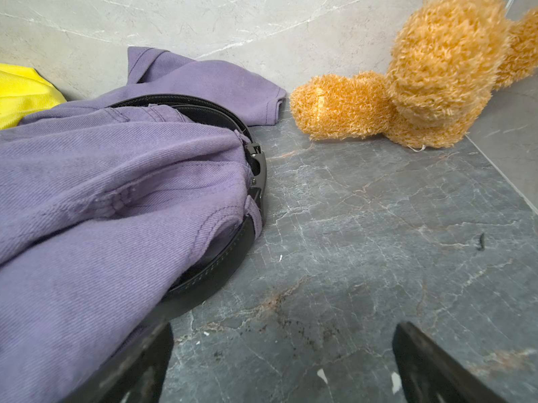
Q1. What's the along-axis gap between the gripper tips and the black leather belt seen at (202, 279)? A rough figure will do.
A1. 2 inches

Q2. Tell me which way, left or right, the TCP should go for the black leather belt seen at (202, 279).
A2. Left

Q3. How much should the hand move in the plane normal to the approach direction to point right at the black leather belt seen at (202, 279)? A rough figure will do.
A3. Left: 2 inches and down: 1 inch

